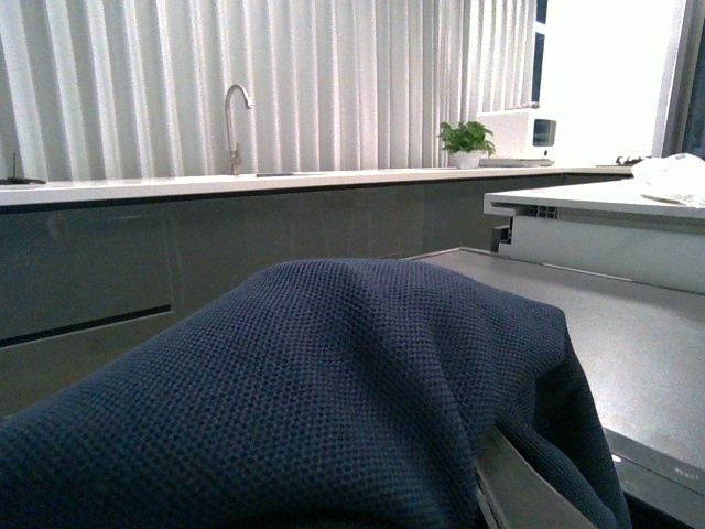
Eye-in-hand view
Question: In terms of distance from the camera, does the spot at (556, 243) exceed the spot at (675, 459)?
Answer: yes

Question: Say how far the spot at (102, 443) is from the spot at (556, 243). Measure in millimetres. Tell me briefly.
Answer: My estimate is 879 mm.

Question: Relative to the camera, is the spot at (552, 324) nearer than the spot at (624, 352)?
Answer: yes

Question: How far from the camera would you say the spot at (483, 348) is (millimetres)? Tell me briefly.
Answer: It's roughly 79 mm from the lens.

